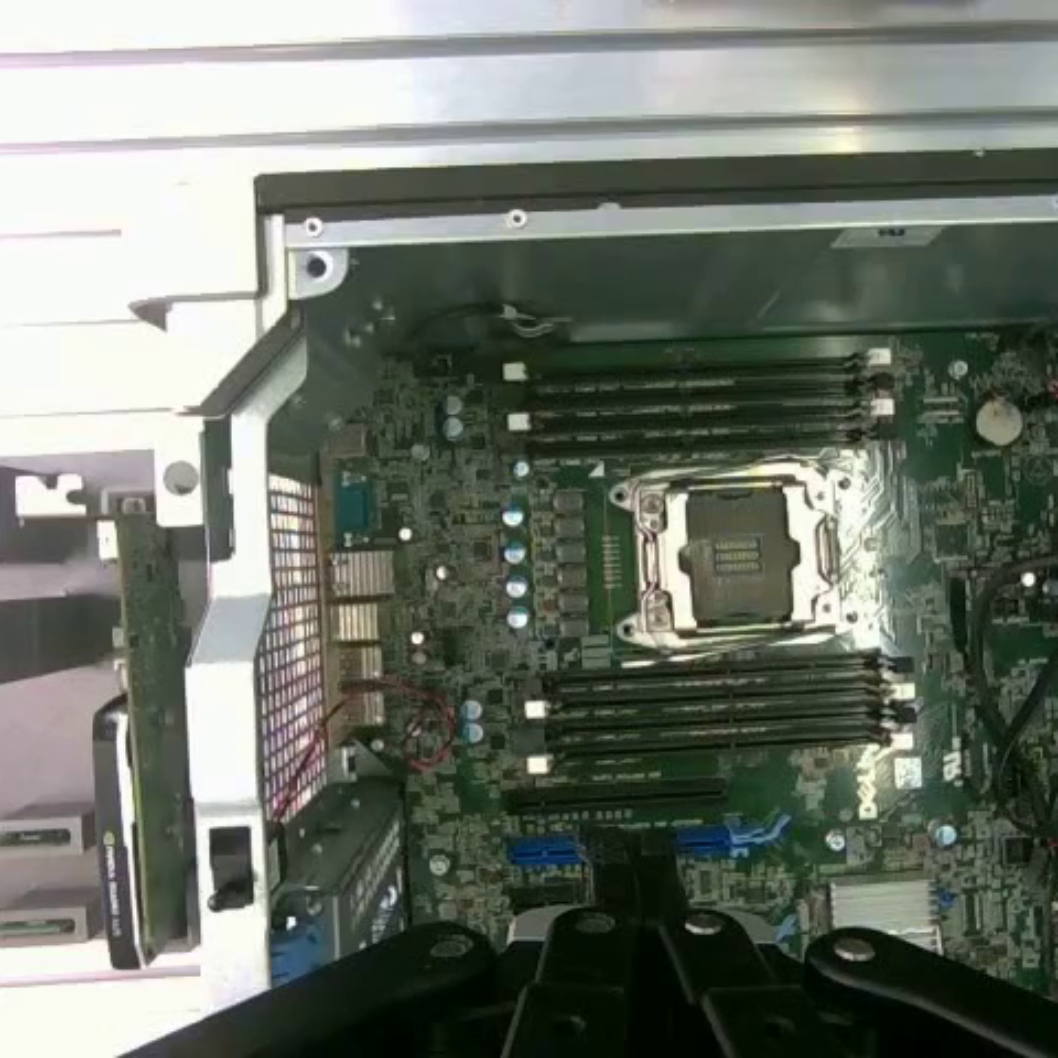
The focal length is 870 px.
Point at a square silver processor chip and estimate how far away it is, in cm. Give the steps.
Position in the image: (737, 545)
Endpoints: (638, 561), (838, 548)
Size in the image = sqrt((838 - 638)^2 + (561 - 548)^2) = 200 px
True size: about 8.4 cm
Depth = focal length * true size / size in the image = 870 * 8.4 / 200 = 36.5 cm
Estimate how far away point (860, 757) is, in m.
0.364
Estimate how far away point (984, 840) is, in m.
0.363
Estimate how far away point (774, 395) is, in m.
0.363
